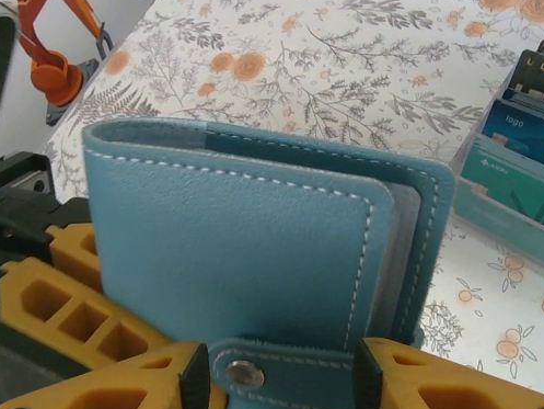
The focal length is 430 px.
Give the depth of the snap strap near (289, 375) relative to the camera. Answer in centimetres. Round it. Spell it out.
Answer:
Ten centimetres.
Could you check if the point at (126, 211) is closer to the camera than 14 centimetres? Return a boolean.
Answer:
True
Which has the larger depth value, the point at (331, 106) or the point at (289, 259)?
Answer:
The point at (331, 106).
So which is further, the point at (12, 281) or the point at (389, 128)?
Answer:
The point at (389, 128).
How far from the camera would you say the card holder near (245, 238) is? Answer in centimetres. Round it. Spell it out.
Answer:
Nine centimetres.
In terms of depth, which comes first from the camera: the point at (419, 32) or the point at (347, 241)?
Answer:
The point at (347, 241).
What is the direct line distance between the snap strap near (289, 375) and the card holder near (245, 238)? Answer in centimetres. Round it. Spell it out.
Answer:
Four centimetres.
